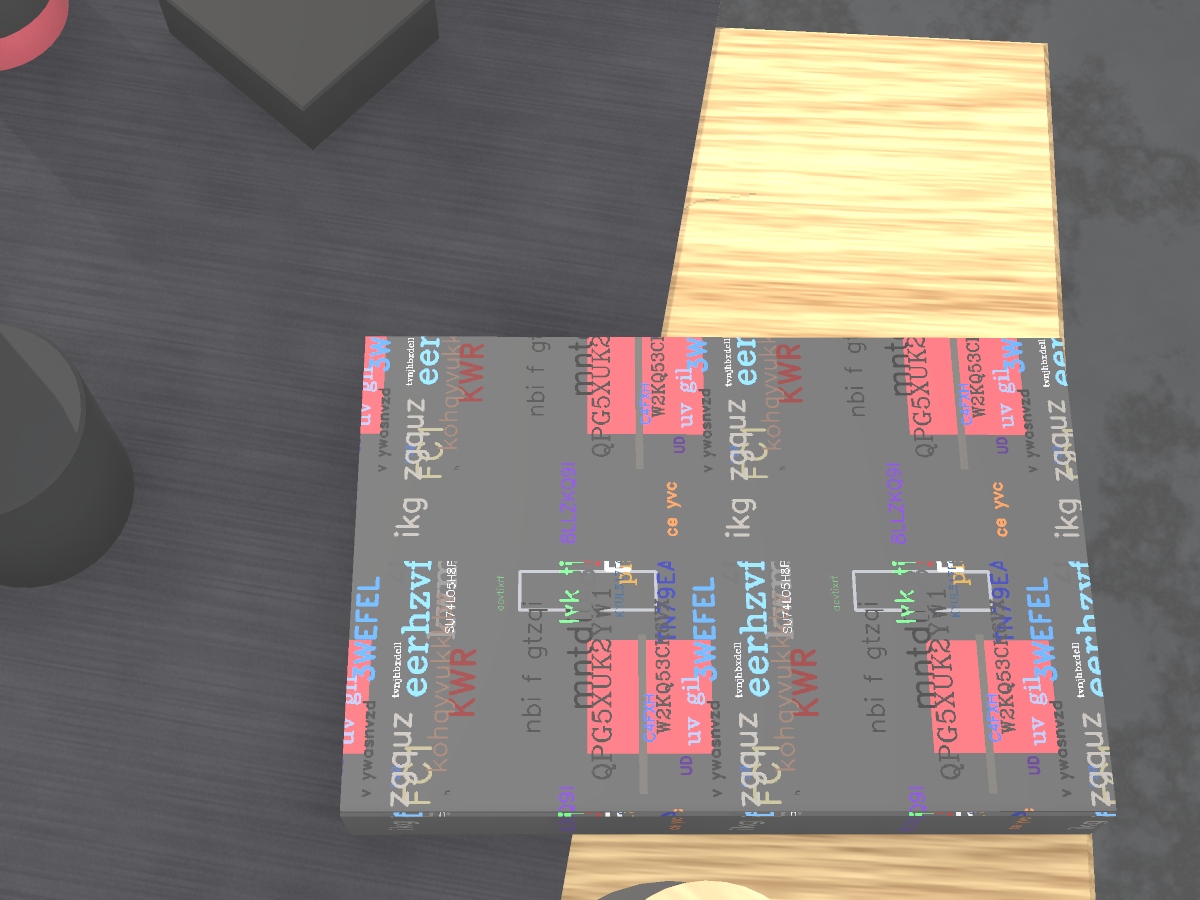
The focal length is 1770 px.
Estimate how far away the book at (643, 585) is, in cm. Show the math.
Real size ≈ 19.3 cm
Edge pixels: (352, 585), (1090, 585)
Apparent size = 1090 − 352 = 738 px
Depth = focal length × real size ÷ apparent size = 1770 × 19.3 ÷ 738 = 46.3 cm
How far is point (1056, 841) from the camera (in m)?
0.464
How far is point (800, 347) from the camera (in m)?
0.490
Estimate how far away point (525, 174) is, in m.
0.540
